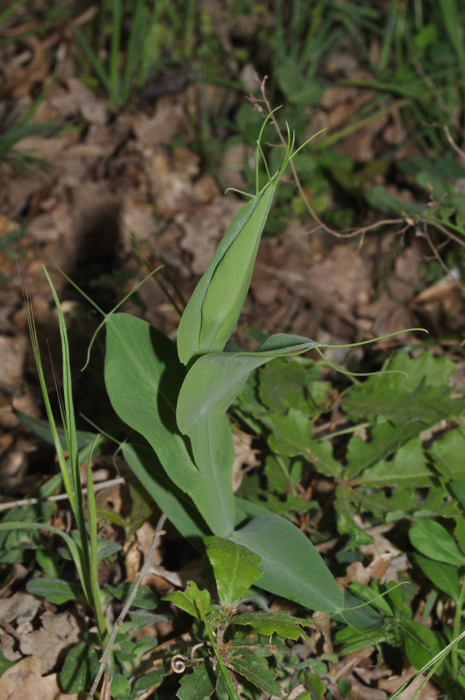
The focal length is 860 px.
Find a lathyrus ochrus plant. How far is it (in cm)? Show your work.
Location: (203, 406)
Endpoints: (259, 584), (263, 126)
Span in the image = √((263 − 259)² + (584 − 126)²) = 458 px
Real span ≈ 16.8 cm
Depth = focal length × real span / span in the image = 860 × 16.8 / 458 = 31.5 cm
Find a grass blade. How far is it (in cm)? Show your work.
Location: (94, 548)
Endpoints: (96, 436), (102, 640)
Span in the image = √((102 − 96)² + (640 − 436)²) = 204 px
Real span ≈ 7.4 cm
Depth = focal length × real span / span in the image = 860 × 7.4 / 204 = 31.2 cm
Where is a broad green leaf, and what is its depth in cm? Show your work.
Location: (151, 397)
Endpoints: (116, 313), (212, 528)
Span in the image = √((212 − 116)² + (528 − 313)²) = 235 px
Real span ≈ 8.8 cm
Depth = focal length × real span / span in the image = 860 × 8.8 / 235 = 32.2 cm
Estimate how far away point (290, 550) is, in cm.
31.5
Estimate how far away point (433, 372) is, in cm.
41.7
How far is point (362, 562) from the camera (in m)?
0.374
